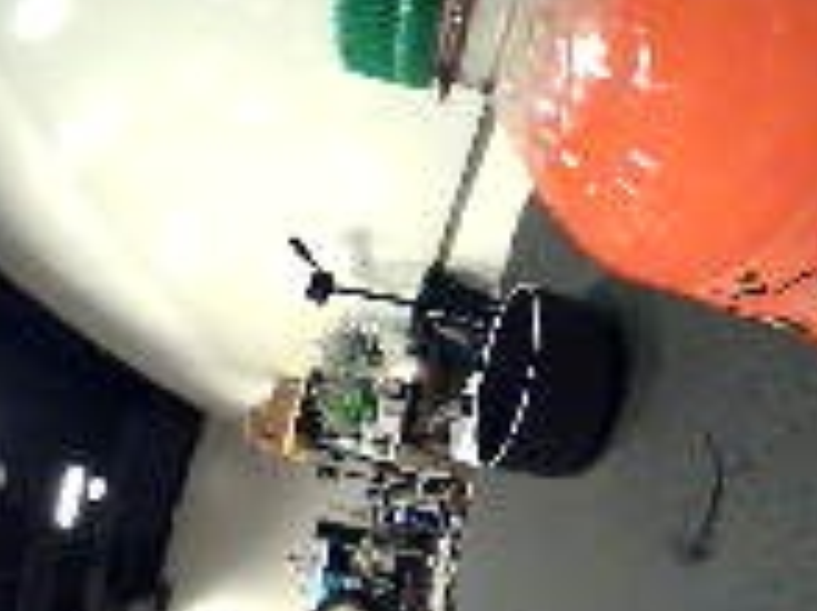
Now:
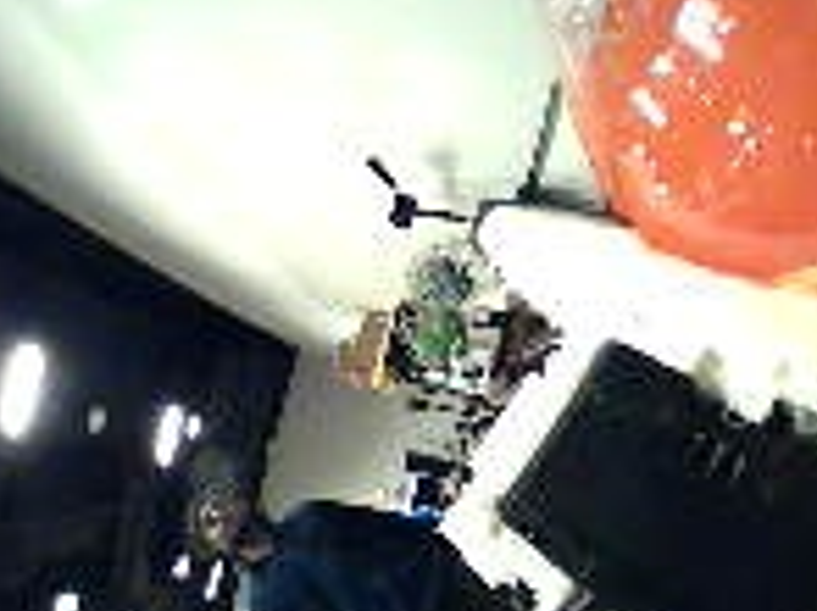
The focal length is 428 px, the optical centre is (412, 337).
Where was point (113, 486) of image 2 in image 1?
[15, 546]
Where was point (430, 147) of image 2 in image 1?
[347, 228]
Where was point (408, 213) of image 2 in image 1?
[324, 290]
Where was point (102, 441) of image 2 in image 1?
[3, 498]
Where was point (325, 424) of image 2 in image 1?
[232, 491]
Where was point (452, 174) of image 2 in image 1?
[368, 255]
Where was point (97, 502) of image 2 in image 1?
out of view
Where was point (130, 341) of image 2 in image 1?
[35, 394]
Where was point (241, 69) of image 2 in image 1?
[177, 139]
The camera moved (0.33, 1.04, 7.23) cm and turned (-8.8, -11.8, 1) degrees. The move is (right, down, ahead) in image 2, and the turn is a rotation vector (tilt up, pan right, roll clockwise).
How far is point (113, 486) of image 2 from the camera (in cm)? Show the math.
In image 1: (15, 546)
Lens distortion: too large to triangulate
Depth ≈ 384.0 cm
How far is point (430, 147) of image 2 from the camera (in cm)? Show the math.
In image 1: (347, 228)
Lens distortion: too large to triangulate
Depth ≈ 111.2 cm
